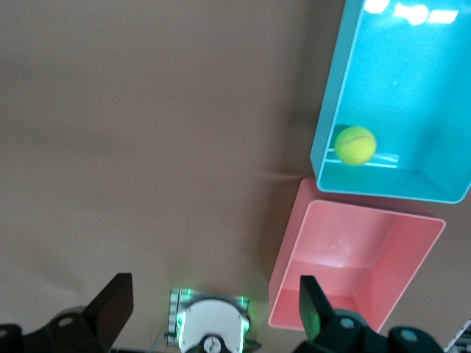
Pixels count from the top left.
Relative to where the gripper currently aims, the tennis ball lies 0.201 metres to the right and 0.080 metres up.
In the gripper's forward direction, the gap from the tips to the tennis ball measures 0.294 metres.
